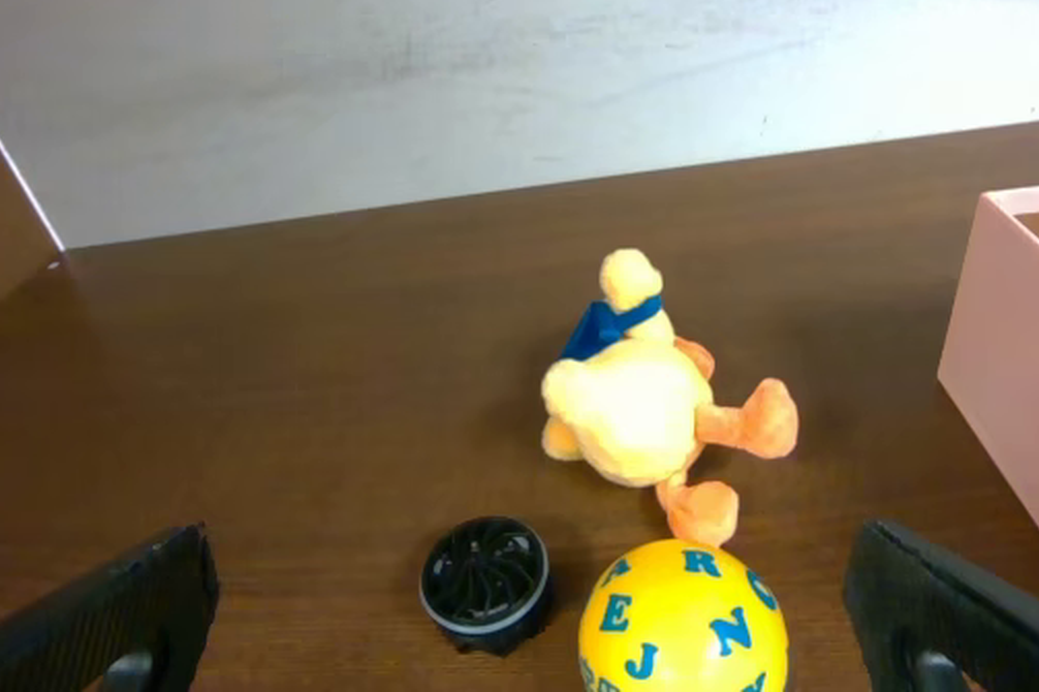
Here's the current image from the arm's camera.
- Does a 70 mm opening suffice to grasp the small black round cap at (484, 587) across its width? Answer in JSON.
- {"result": true}
- Tell me: the yellow lettered ball at (682, 626) or the small black round cap at (484, 587), which is nearer the camera? Answer in JSON.
- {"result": "yellow lettered ball"}
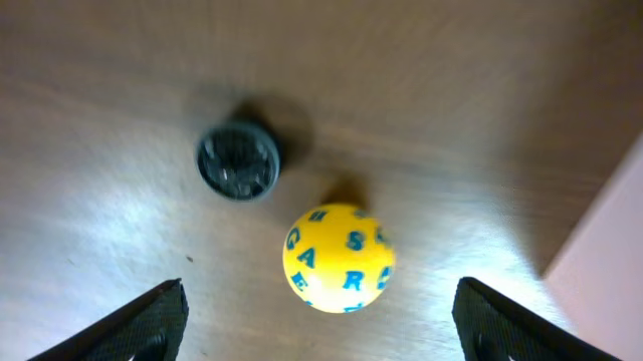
- Does a 90 mm opening suffice to grasp the yellow lettered ball at (338, 249) across its width? Answer in JSON.
- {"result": true}
